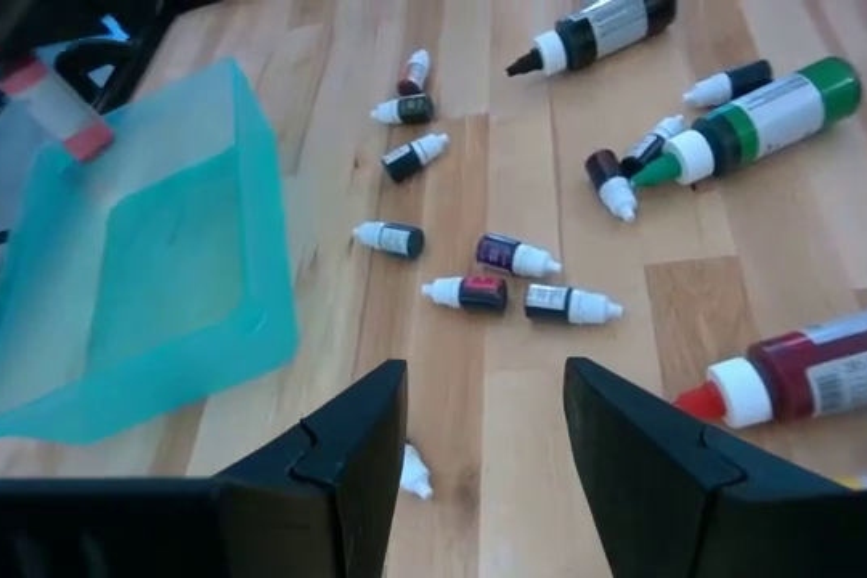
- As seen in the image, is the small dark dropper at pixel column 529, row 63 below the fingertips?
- No
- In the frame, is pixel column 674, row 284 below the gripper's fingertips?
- No
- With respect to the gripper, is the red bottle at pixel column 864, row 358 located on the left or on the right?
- Right
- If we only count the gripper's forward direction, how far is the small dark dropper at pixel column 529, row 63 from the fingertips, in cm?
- 30.1 cm
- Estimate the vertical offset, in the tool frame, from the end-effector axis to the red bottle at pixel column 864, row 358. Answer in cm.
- 3.6 cm down
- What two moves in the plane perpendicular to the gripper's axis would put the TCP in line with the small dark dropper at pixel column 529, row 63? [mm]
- 50 mm right and 83 mm up
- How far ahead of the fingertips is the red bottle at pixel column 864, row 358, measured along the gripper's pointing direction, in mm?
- 82 mm
